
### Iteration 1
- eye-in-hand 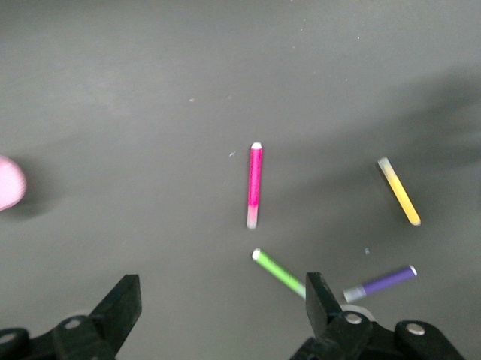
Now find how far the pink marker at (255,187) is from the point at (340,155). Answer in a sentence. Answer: My estimate is 5.7 in.
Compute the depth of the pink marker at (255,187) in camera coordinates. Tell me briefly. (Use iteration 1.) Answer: Close to 17.7 in.

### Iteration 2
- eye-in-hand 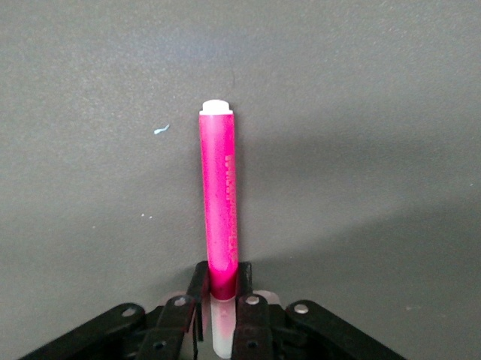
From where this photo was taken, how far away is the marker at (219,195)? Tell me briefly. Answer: Roughly 5.2 in from the viewpoint.
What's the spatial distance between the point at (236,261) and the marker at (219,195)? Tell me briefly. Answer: Close to 1.5 in.
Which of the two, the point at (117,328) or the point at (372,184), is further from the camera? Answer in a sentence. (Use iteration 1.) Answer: The point at (372,184) sits farther back.
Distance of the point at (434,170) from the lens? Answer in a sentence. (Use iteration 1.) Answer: The point at (434,170) sits about 18.8 in away.
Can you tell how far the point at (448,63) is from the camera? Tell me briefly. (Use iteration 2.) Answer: Maybe 5.4 in.
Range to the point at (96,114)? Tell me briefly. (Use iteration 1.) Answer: About 16.3 in.
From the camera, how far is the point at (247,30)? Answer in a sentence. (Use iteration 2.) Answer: I'd estimate 5.3 in.
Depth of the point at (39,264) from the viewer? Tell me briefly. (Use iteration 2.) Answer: Estimated at 6.3 in.
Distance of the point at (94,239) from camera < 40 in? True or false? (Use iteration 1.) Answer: true
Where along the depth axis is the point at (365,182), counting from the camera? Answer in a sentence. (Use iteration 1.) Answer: It's roughly 18.6 in from the lens.
